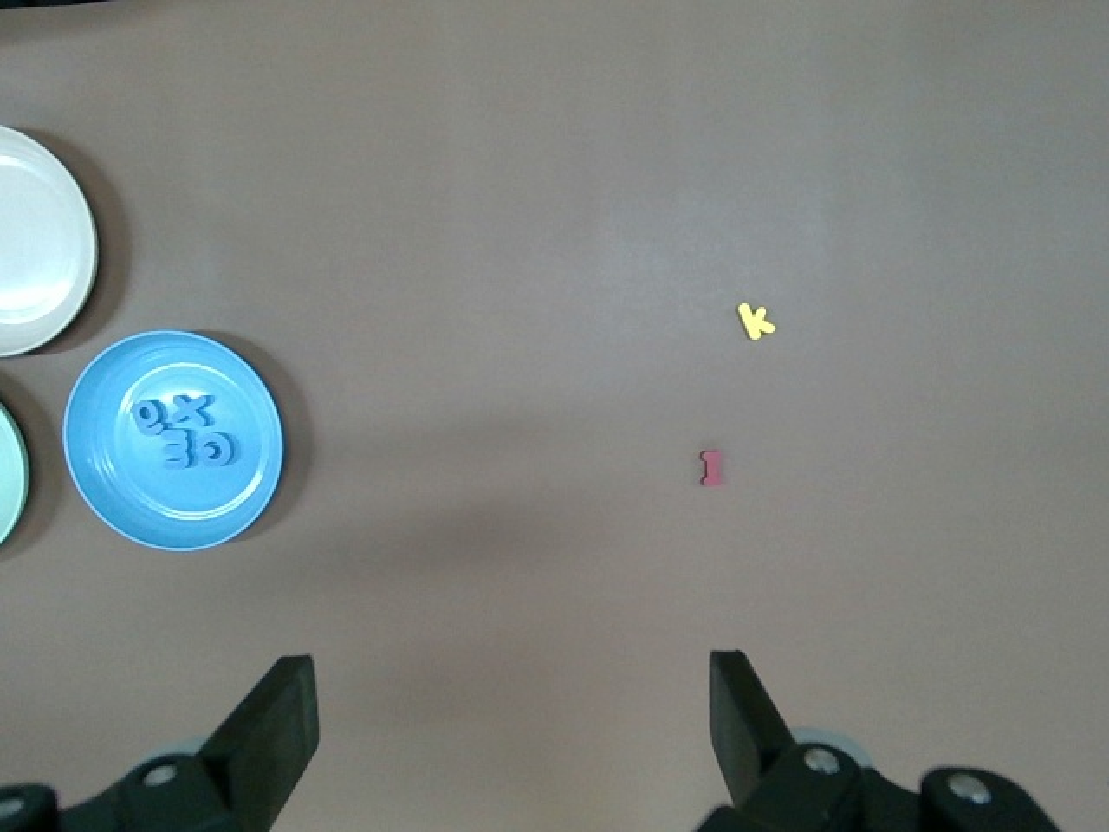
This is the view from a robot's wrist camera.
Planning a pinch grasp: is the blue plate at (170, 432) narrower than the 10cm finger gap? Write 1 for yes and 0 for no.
0
